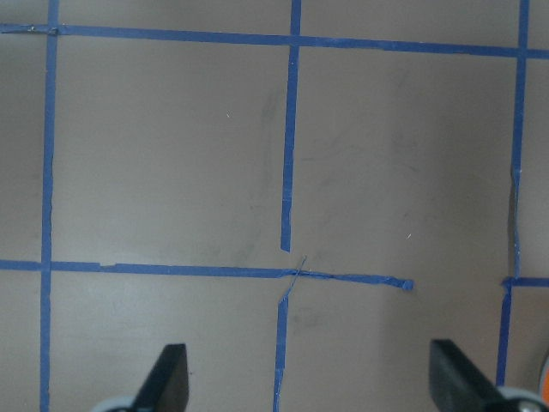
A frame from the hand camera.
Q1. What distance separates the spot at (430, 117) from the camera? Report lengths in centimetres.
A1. Around 41.1 cm

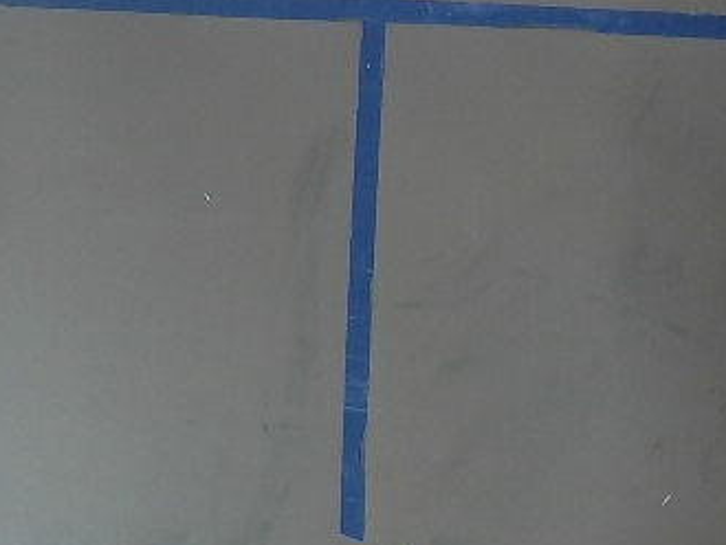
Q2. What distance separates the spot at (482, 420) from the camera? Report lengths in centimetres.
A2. Around 41.6 cm

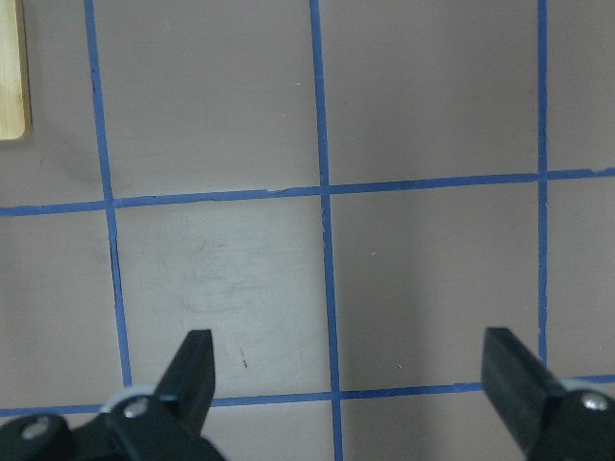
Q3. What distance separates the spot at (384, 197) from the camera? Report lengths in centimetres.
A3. Around 49.6 cm

